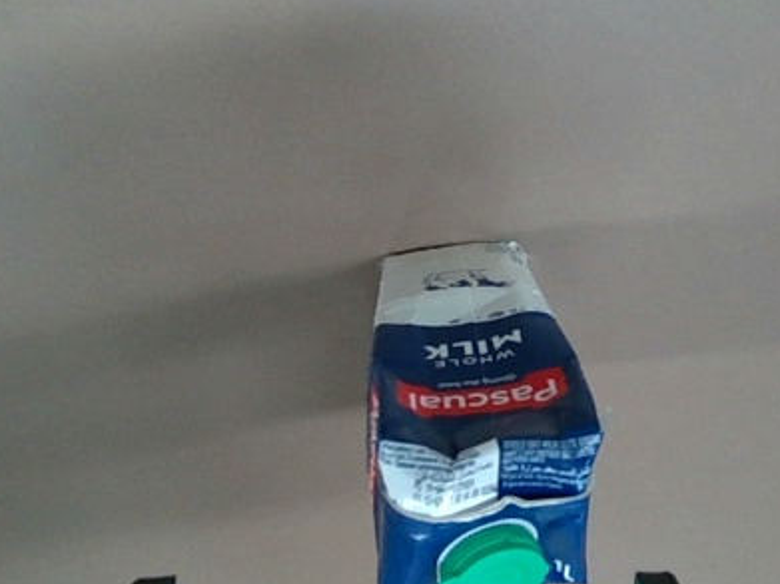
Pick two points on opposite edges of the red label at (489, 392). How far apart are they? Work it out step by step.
Actual span ~ 5.3 cm
Edges: (400, 401), (567, 386)
Span in pixels = sqrt((567 - 400)**2 + (401 - 386)**2) = 168 px
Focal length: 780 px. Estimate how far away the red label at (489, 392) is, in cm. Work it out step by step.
Depth = focal length * actual span / span in pixels = 780 * 5.3 / 168 = 24.6 cm
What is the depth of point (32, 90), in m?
0.364
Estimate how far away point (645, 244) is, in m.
0.409
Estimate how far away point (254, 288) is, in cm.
40.9
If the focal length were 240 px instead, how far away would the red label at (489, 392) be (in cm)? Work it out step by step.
Depth = focal length * actual span / span in pixels = 240 * 5.3 / 168 = 7.6 cm
